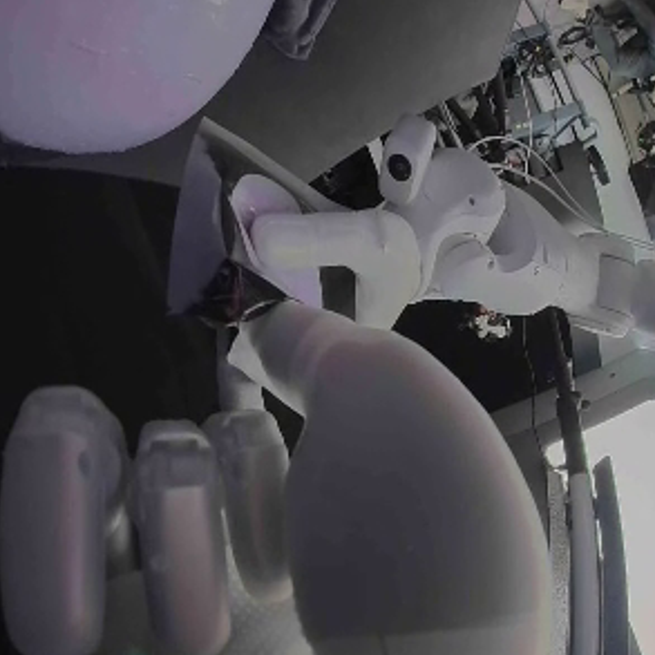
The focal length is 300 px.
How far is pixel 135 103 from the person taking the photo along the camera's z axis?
0.100 m

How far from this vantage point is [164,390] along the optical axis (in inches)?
26.45

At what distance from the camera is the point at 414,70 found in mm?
465

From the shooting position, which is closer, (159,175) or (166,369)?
(159,175)

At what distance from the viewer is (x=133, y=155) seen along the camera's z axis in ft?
1.005

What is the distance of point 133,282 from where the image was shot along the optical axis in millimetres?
669

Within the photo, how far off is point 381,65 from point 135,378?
0.701 m

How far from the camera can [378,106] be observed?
53.1 centimetres

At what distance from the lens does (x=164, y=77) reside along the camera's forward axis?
9.8cm

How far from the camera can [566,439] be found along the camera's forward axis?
0.489 metres

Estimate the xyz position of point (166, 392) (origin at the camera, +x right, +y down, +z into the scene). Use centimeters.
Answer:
(-40.3, 12.1, 67.7)

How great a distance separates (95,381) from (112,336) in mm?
103

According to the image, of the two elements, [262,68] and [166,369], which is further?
[166,369]

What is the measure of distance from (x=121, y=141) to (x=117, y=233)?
0.709 meters

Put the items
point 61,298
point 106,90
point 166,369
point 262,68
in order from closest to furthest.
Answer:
point 106,90, point 262,68, point 61,298, point 166,369

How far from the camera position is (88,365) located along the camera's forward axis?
496 mm

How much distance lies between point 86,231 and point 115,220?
0.337 ft

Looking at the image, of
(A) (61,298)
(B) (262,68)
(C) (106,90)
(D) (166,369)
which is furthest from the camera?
(D) (166,369)

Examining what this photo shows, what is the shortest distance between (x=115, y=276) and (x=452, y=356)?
2763mm

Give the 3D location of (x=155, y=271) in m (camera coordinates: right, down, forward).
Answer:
(-0.472, -0.139, 0.753)

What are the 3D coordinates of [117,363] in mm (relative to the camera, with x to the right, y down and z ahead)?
(-466, 49, 565)

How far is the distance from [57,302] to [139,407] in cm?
26.5

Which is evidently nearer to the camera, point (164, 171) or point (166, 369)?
point (164, 171)
